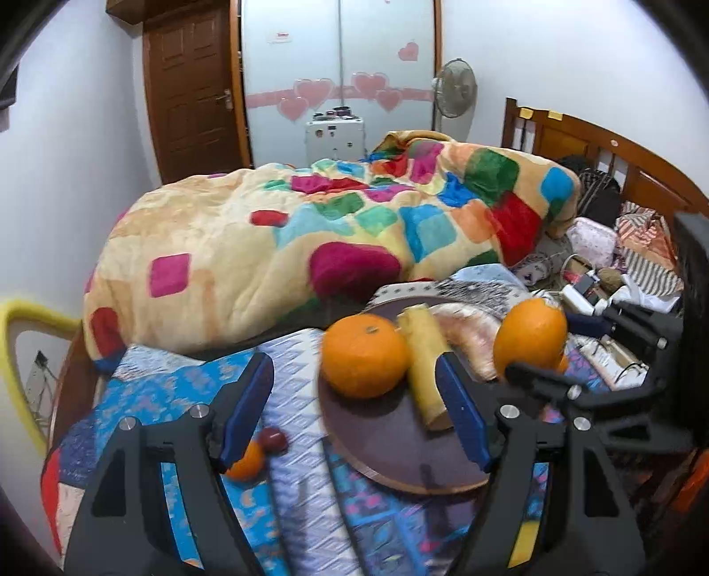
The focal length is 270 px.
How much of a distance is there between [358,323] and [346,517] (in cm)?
14.3

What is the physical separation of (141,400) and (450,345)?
0.316m

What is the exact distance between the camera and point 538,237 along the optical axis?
0.512 m

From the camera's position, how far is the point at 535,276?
578 mm

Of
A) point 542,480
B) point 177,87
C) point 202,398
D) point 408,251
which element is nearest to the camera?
point 542,480

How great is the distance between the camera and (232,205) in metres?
0.629

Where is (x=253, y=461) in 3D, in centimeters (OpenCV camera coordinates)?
(-7.1, 12.2, 15.1)

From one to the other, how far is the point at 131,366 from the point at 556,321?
0.458 metres

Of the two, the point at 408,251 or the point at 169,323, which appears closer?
the point at 169,323

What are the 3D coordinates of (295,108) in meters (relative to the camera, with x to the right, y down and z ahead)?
(-0.416, -1.227, 1.570)

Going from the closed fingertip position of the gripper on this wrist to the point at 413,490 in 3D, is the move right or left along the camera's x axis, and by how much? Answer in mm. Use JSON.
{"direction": "right", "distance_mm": 36}

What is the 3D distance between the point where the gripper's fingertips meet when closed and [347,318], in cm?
7.7

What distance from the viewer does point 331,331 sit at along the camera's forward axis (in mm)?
198

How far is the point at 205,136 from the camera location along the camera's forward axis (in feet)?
6.194

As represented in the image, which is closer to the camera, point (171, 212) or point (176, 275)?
point (176, 275)

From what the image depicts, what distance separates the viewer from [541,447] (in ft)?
0.192

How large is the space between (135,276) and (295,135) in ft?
5.410

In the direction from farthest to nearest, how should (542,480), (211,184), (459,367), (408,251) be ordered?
(211,184) > (408,251) > (542,480) > (459,367)

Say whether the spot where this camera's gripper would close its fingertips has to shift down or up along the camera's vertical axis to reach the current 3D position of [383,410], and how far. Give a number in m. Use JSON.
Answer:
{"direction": "down", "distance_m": 0.062}

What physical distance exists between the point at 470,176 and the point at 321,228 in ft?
1.492

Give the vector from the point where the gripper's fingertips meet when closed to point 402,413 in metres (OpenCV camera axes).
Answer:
(0.037, 0.064, 0.063)

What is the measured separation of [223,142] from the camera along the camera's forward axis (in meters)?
1.988

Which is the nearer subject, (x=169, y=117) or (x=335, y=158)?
(x=335, y=158)

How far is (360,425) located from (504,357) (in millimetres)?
113

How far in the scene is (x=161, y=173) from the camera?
1920 millimetres

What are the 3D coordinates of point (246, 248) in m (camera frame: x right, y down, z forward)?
(-0.191, -0.065, 0.447)

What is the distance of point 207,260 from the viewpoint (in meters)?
0.424
